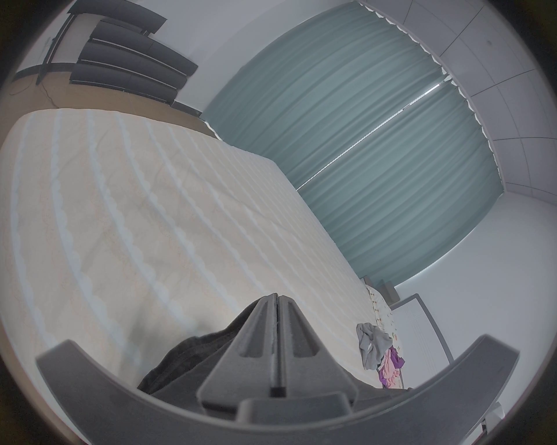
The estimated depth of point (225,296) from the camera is 230 mm.
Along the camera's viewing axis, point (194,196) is 303 mm out.
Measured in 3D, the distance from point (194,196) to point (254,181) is 368 mm.
